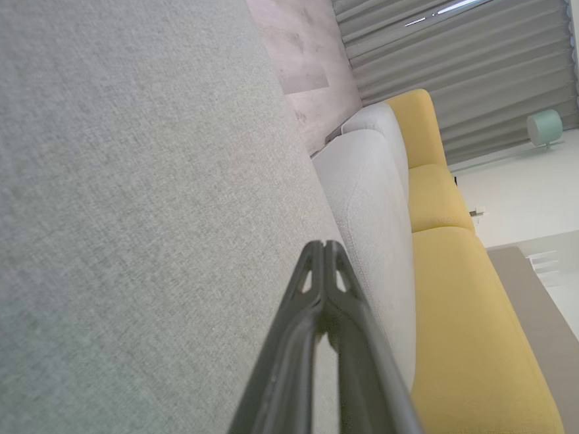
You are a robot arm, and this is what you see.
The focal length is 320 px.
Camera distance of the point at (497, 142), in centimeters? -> ~319.5cm
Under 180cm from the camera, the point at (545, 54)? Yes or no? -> no
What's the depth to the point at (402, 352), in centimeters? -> ~72.5cm
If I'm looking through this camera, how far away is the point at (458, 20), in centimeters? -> ~289.9cm
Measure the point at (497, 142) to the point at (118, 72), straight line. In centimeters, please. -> ~385.8cm
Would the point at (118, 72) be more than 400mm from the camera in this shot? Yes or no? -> no
